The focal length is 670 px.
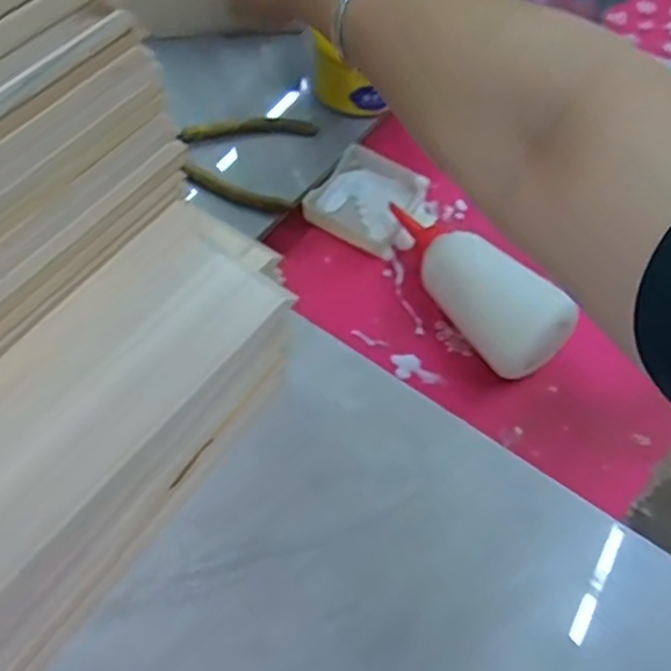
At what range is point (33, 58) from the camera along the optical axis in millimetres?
212

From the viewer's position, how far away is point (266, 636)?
345mm

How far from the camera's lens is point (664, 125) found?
0.216 m

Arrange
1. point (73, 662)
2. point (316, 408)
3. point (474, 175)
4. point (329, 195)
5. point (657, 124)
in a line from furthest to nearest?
1. point (329, 195)
2. point (316, 408)
3. point (73, 662)
4. point (474, 175)
5. point (657, 124)

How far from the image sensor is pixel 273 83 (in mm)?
550

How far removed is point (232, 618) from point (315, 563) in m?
0.051

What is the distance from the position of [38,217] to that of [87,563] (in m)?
0.165

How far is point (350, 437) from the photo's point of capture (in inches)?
15.33

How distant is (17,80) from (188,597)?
25.6 cm

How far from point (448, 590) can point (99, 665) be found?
0.594 feet

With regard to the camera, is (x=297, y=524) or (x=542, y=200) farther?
(x=297, y=524)

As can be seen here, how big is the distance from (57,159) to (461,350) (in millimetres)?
293

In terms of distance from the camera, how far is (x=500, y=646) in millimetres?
347

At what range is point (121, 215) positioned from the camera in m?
0.294

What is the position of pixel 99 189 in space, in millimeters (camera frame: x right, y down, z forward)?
(-95, -59, 270)

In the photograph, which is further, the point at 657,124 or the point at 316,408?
the point at 316,408

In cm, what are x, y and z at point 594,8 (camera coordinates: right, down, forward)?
(20.4, -25.8, 52.8)

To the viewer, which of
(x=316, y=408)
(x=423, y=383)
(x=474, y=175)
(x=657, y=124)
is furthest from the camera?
(x=423, y=383)

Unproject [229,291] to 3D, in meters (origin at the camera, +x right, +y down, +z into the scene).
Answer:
(-0.045, -0.019, 0.287)

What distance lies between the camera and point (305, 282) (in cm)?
48.6

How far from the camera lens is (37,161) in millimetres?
238

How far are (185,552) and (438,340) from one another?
216 millimetres

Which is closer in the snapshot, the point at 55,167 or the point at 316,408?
the point at 55,167
